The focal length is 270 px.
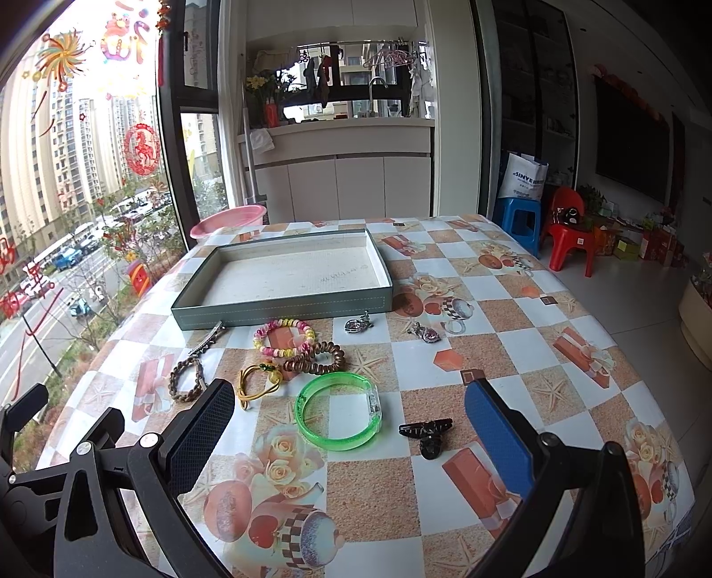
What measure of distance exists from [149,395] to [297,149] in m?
1.56

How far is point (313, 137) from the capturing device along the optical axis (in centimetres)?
137.3

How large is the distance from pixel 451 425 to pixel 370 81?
2163 millimetres

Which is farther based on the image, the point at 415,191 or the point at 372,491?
the point at 415,191

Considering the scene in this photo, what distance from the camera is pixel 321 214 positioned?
5.479 feet

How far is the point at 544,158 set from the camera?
1.47 m

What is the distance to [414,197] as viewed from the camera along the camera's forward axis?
1582 mm

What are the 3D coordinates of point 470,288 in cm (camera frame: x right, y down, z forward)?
(17.5, -2.1, 36.8)

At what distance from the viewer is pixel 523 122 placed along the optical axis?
1.35 m

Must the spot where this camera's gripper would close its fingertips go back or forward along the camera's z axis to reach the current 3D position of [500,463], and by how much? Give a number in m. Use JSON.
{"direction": "back", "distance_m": 0.061}

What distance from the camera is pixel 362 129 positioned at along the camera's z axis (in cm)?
134.1

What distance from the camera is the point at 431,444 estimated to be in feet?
0.59

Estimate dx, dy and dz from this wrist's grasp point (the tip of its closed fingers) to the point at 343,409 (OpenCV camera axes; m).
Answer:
(-0.006, 0.056, 0.097)

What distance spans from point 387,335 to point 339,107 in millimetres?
2079

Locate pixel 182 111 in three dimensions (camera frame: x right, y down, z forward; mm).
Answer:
(-839, -971, 931)

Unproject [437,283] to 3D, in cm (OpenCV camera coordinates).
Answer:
(12.9, -2.9, 38.4)

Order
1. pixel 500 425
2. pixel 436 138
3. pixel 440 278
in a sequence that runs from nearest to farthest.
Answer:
pixel 500 425
pixel 440 278
pixel 436 138

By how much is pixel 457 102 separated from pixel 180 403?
1.67 metres

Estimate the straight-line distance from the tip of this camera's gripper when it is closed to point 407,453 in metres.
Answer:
0.11

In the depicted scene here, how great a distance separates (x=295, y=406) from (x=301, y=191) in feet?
5.21

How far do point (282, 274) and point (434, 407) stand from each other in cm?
30.4

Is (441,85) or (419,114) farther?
(419,114)

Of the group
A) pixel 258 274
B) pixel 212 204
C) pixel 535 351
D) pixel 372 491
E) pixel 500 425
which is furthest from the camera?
pixel 212 204

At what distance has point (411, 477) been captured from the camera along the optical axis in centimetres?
16.8

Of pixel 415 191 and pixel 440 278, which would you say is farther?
pixel 415 191

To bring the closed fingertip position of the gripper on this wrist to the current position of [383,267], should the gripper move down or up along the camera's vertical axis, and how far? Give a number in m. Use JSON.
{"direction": "up", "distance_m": 0.085}

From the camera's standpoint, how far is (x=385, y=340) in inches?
11.61
